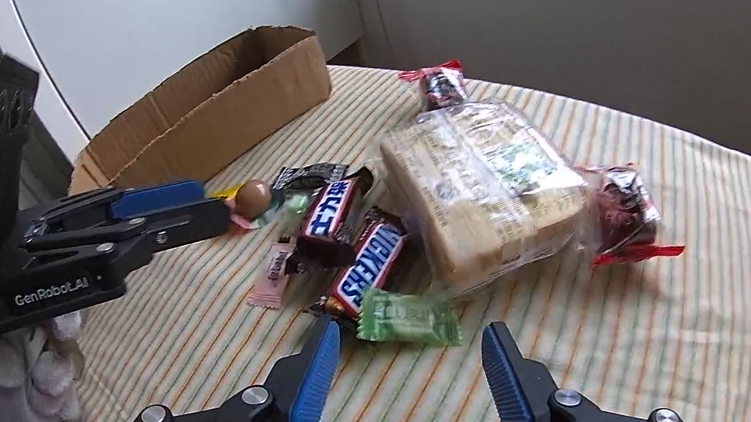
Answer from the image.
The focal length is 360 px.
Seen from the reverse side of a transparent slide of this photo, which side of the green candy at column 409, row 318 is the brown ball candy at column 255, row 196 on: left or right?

Right.

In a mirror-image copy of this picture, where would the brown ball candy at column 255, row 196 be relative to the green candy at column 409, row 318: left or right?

Right.

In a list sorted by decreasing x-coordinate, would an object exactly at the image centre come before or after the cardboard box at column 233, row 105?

Before.

